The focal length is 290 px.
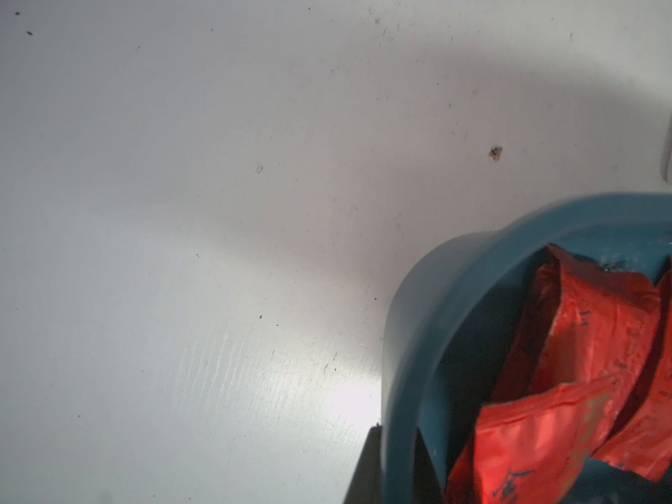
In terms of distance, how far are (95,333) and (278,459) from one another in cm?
14.5

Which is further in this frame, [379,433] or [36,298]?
[36,298]

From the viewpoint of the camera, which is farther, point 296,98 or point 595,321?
point 296,98

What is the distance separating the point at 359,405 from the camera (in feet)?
0.667

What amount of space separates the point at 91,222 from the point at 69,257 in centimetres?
2.5

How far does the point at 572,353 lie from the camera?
3.75 inches

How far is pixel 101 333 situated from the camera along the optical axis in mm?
203

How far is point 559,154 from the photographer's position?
19.6 cm

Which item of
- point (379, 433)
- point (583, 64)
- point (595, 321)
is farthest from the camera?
point (583, 64)

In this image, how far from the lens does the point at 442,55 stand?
194 mm

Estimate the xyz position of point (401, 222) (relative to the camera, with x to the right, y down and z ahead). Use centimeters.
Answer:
(4.8, -1.9, 19.9)

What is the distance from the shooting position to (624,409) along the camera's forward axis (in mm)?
108

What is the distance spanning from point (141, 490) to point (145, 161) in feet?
0.683

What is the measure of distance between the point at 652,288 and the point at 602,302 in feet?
0.130

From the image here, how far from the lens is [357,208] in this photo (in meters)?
0.199

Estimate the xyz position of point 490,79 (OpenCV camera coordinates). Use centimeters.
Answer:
(11.0, -11.4, 19.4)

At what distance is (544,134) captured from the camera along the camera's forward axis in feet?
0.642

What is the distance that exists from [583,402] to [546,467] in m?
0.024

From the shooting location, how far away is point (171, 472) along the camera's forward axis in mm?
206

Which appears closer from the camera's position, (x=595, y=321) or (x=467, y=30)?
(x=595, y=321)

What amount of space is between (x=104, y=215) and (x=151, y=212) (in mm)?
29

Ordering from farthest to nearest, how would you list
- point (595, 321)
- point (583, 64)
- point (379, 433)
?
point (583, 64), point (595, 321), point (379, 433)

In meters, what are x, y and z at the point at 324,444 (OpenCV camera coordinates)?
(-0.007, 0.130, 0.205)
